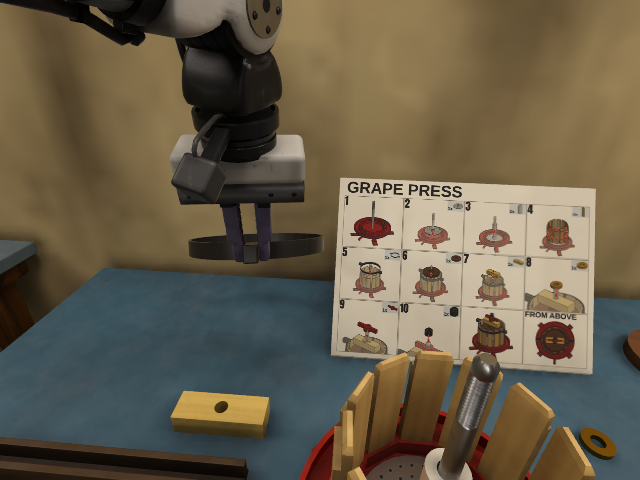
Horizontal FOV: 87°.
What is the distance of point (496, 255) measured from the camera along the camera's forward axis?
556 millimetres

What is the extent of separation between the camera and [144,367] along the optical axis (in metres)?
0.537

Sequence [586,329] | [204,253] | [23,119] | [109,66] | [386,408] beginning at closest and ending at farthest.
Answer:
[386,408], [204,253], [586,329], [109,66], [23,119]

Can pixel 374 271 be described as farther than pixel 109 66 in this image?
No

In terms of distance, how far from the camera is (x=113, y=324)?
2.045ft

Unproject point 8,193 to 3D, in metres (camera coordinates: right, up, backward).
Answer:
(-0.695, 0.104, -0.749)

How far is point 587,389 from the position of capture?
51.8 cm

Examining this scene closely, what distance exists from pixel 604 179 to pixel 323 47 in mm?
581

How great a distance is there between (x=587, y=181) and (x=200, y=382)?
0.781 metres

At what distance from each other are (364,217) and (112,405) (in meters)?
0.469

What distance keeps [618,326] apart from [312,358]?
1.960 ft

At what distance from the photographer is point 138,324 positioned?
2.050ft

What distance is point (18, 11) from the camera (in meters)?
0.584

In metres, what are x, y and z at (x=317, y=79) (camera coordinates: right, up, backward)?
(-0.004, 0.286, -0.598)

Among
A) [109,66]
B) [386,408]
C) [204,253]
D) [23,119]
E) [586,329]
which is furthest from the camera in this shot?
[23,119]

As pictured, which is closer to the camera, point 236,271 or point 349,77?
point 349,77

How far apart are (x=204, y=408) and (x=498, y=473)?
345 mm

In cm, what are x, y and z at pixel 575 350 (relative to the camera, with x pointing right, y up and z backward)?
(41.2, -17.8, -54.2)

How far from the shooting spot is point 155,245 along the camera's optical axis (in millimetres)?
783

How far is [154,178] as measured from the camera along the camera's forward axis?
27.84 inches

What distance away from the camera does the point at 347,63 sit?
58.3 centimetres

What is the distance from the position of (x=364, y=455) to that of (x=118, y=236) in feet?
2.317

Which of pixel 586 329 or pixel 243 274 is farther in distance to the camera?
pixel 243 274
